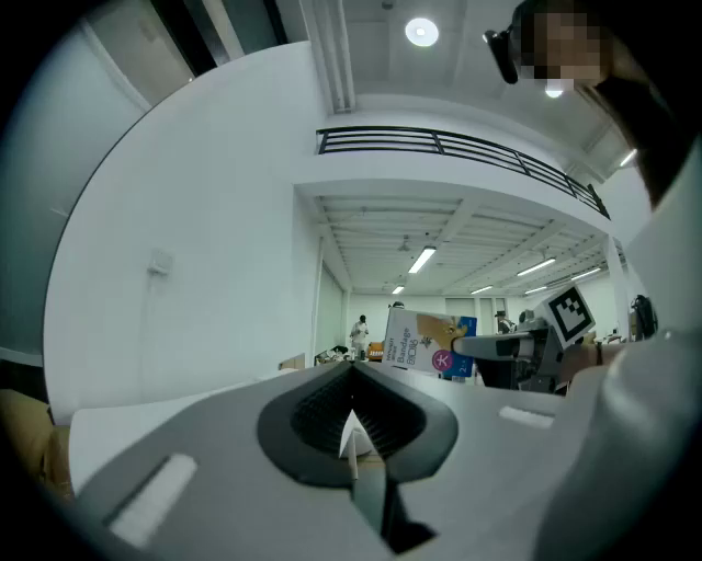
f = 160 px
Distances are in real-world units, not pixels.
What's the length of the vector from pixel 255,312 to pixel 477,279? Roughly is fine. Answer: ~6.1 metres
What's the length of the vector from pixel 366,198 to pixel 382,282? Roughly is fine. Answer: ~3.8 metres
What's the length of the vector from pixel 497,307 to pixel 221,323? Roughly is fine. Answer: ~8.8 metres
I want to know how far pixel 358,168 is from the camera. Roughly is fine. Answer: ~1.5 metres
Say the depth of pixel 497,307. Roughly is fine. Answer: ~5.8 metres
